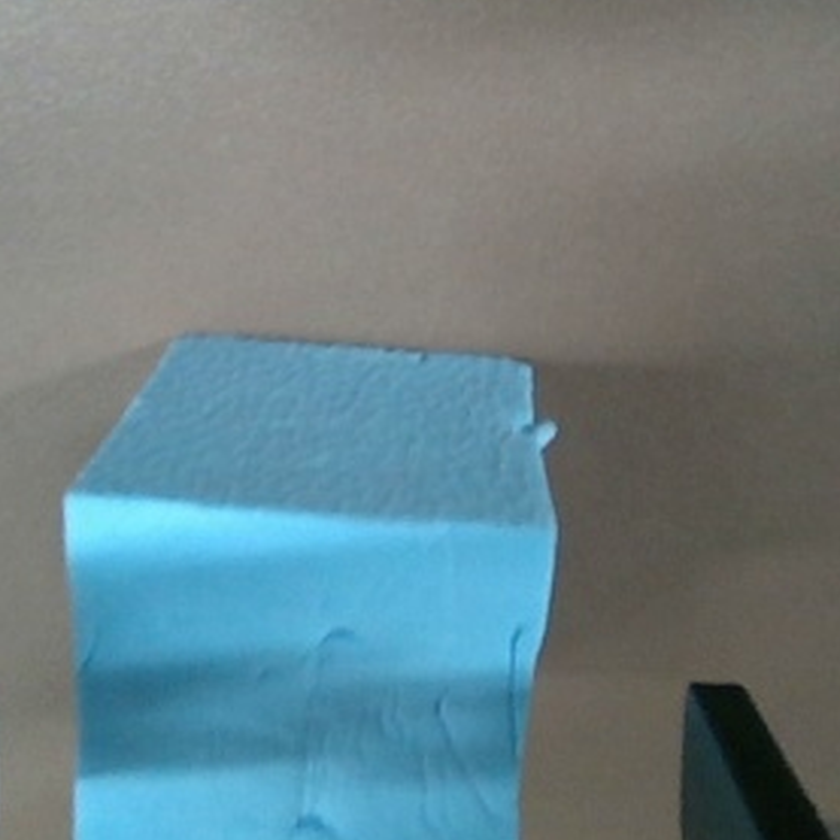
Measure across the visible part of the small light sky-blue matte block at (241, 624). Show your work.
Actual size ≈ 5.5 cm
Endpoints: (75, 612), (541, 646)
Size in the image = sqrt((541 - 75)^2 + (646 - 612)^2) = 467 px
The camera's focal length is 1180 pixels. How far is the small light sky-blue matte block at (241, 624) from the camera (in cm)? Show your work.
Distance = focal length * actual size / size in the image = 1180 * 5.5 / 467 = 13.9 cm
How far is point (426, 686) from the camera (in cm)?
13.8
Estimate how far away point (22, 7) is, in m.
0.179
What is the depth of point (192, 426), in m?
0.156
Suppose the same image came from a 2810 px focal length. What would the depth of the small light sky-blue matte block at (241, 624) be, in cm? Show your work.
Distance = focal length * actual size / size in the image = 2810 * 5.5 / 467 = 33.1 cm
